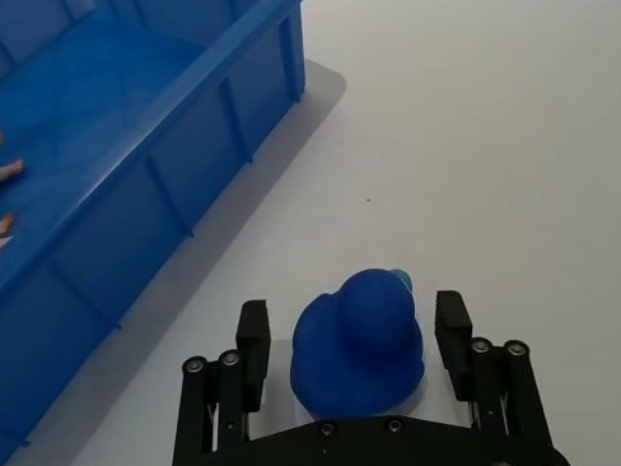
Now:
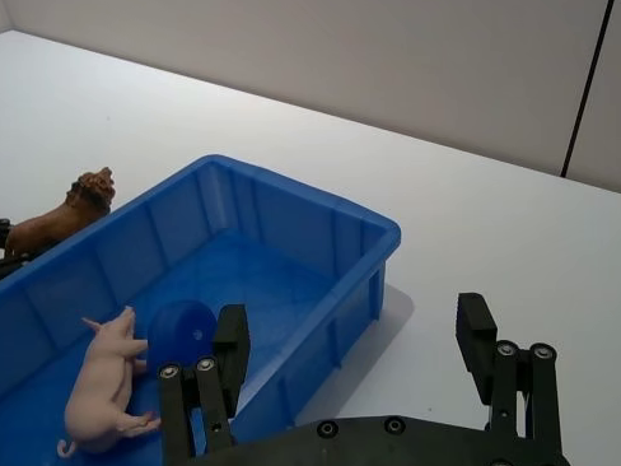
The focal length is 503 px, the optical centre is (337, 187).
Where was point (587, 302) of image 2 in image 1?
[562, 64]
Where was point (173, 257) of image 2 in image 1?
[19, 49]
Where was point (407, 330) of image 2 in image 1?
[339, 112]
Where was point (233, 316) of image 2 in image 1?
on the gripper
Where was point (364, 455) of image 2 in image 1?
on the gripper
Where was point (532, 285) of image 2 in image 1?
[495, 50]
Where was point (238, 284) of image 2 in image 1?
[114, 77]
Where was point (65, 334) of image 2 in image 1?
out of view
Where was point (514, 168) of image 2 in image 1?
out of view
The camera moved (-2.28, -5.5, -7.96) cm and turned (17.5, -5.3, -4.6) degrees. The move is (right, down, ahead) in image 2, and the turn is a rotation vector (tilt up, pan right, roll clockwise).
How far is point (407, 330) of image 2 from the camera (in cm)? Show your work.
Match in image 1: (339, 112)
Lens distortion: small
Corrected for the turn = (339, 112) rotated by (-17.5, 5.3, 4.6) degrees = (386, 269)
Disparity in y = 269 − 330 = -61 px
Pixels from centre = 269 − 187 = 82 px
Depth = (focal length × move down − pixels from centre × move ahead) / disparity = (503 × (-5.5) − 82 × (-7.96)) / (-61) = (-2766.5 − (-652.72)) / (-61) = -2113.78 / (-61) = 34.7 cm
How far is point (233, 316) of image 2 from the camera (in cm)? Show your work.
Match in image 1: it moves with the camera, so can't triangulate
Depth by eye ≈ 16.3 cm
